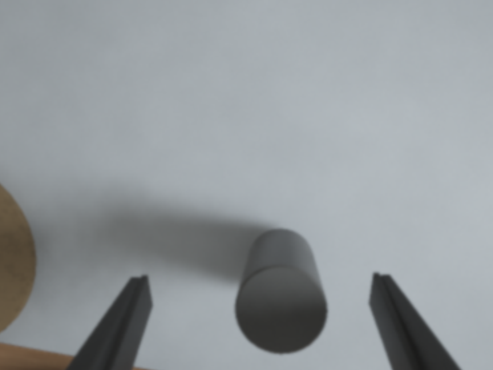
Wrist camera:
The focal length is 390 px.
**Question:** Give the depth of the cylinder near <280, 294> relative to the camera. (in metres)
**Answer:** 0.128

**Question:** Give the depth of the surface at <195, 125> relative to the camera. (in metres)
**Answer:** 0.180

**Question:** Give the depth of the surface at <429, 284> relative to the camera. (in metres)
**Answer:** 0.179

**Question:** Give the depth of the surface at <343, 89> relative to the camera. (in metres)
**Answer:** 0.172

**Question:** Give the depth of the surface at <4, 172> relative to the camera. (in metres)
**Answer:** 0.191

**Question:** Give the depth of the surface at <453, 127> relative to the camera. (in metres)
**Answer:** 0.170

